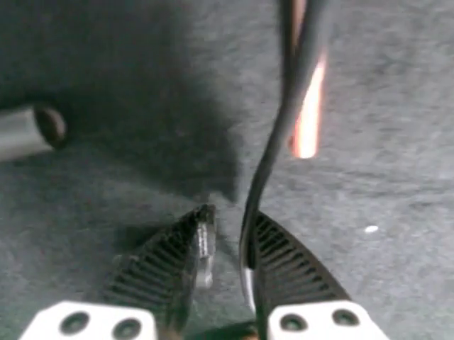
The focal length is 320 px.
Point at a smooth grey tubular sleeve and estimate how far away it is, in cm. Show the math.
Pixel: (33, 129)
Opposite edges: (26, 106), (35, 153)
Apparent size = √((35 - 26)² + (153 - 106)²) = 48 px
True size ≈ 1.7 cm
Depth = focal length × true size / apparent size = 320 × 1.7 / 48 = 11.3 cm
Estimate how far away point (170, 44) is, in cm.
11.2
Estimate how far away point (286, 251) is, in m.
0.102
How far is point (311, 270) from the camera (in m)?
0.093
